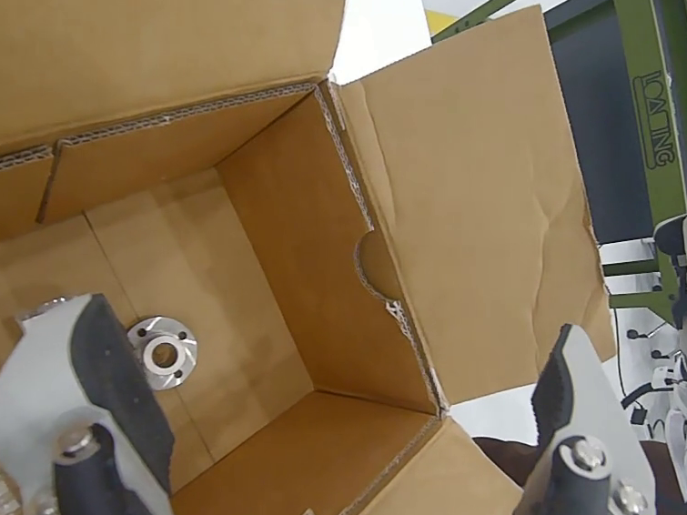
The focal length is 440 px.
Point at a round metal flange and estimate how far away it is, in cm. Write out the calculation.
Position in the image: (163, 344)
Edge pixels: (152, 318), (182, 382)
Apparent size = sqrt((182 - 152)^2 + (382 - 318)^2) = 71 px
Actual size: about 5.2 cm
Depth = focal length * actual size / apparent size = 440 * 5.2 / 71 = 32.2 cm
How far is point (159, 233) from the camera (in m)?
0.325
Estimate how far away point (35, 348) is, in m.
0.088
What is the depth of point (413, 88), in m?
0.251
